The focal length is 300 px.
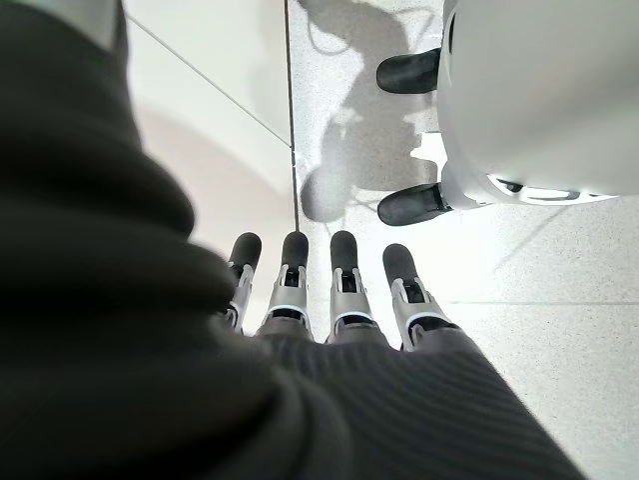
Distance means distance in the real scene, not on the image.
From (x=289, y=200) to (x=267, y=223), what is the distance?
86 millimetres

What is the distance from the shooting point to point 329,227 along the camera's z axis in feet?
1.866

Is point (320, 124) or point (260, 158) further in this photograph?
point (320, 124)

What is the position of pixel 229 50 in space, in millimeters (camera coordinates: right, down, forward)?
(-71, -212, 328)

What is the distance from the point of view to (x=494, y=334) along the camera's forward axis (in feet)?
1.614

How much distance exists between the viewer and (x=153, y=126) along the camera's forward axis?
223 millimetres

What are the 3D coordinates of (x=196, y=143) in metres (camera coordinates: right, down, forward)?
(-0.088, -0.090, 0.269)

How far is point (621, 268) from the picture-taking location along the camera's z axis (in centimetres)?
42.7

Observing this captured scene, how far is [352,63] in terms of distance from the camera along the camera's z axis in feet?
1.795

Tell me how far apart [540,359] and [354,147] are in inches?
18.41

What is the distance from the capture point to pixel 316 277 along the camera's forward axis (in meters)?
0.580

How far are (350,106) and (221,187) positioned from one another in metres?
0.364

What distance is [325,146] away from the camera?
1.854ft

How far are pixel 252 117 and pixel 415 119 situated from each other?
1.015ft

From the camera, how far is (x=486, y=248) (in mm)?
490

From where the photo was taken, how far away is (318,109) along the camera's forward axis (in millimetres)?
567

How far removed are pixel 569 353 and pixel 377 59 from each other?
1.906 feet

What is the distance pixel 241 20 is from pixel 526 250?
1.740ft

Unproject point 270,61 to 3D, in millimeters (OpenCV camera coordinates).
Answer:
(-34, -265, 434)
